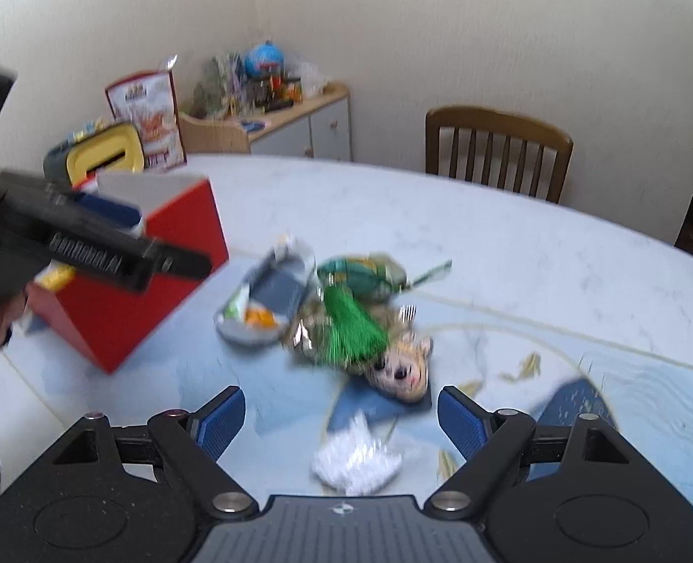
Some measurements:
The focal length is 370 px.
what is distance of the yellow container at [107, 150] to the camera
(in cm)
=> 58.9 cm from the camera.
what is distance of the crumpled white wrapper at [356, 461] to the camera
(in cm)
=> 21.7 cm from the camera.
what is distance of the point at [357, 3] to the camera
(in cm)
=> 97.0 cm from the camera.
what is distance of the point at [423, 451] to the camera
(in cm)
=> 24.1 cm from the camera.
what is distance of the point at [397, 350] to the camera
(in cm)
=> 28.0 cm from the camera.
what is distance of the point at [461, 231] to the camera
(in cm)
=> 47.1 cm from the camera.
